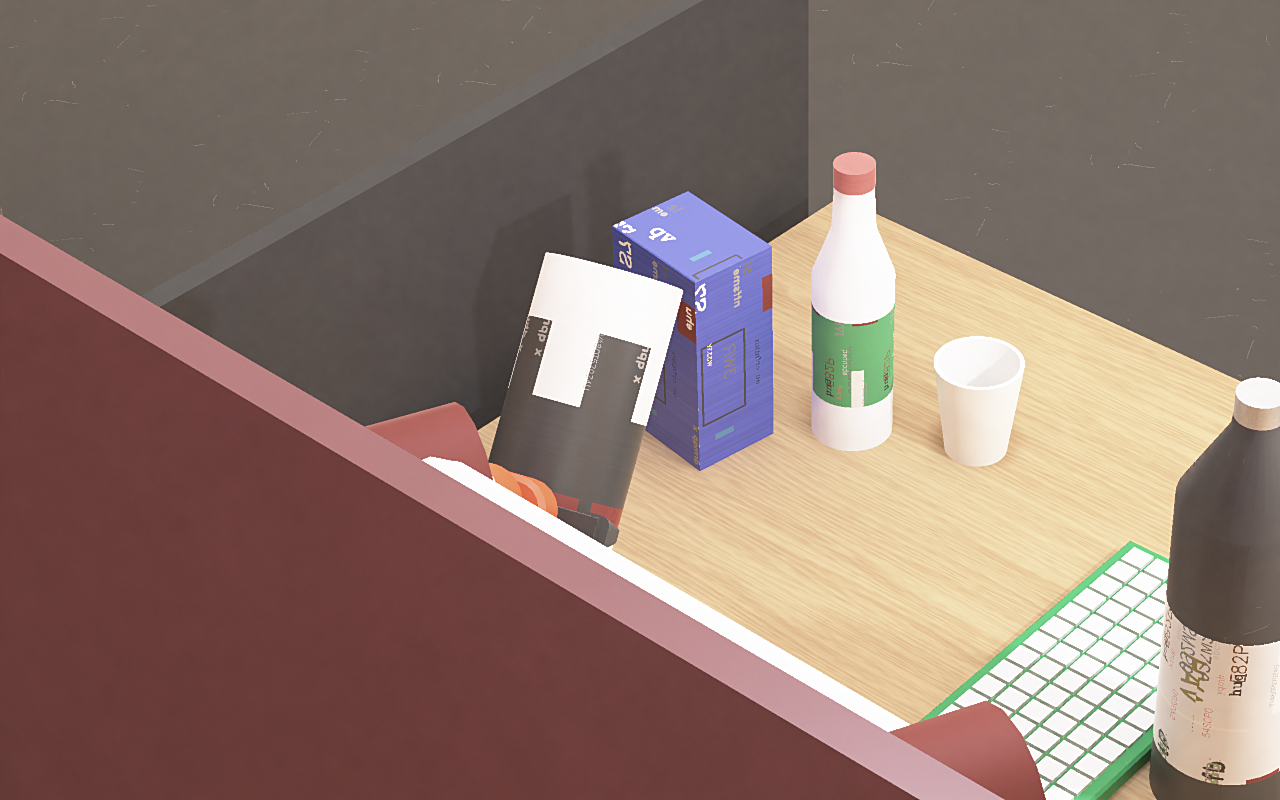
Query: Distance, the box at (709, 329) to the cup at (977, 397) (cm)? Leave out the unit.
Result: 20
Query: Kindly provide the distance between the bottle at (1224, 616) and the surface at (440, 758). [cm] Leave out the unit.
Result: 65
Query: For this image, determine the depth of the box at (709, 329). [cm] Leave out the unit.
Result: 214
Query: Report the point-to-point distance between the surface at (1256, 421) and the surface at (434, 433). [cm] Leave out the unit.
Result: 48
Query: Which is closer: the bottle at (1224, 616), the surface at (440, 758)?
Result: surface at (440, 758)
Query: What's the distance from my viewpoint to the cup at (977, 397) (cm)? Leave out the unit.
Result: 216
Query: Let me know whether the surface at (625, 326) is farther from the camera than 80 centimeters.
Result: yes
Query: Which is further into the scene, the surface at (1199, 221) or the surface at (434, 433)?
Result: surface at (1199, 221)
